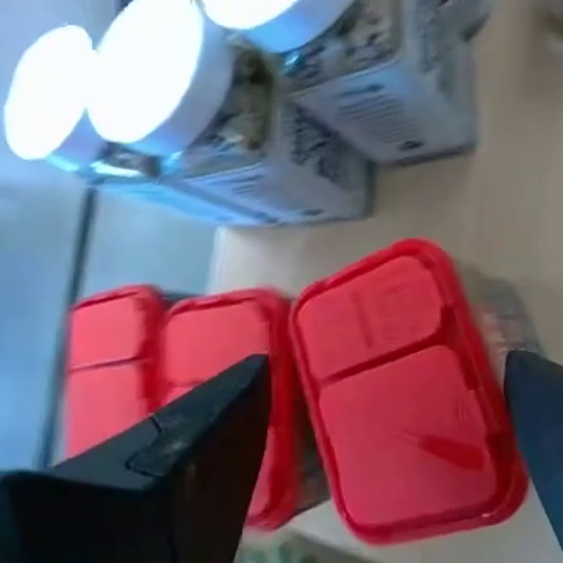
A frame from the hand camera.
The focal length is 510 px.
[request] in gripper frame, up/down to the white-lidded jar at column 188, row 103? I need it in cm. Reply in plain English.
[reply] Offset is 5.5 centimetres up.
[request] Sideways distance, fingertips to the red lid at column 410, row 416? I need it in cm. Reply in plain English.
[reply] I'd say 0.4 centimetres to the right.
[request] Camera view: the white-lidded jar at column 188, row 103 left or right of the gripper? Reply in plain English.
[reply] Left, that's it.
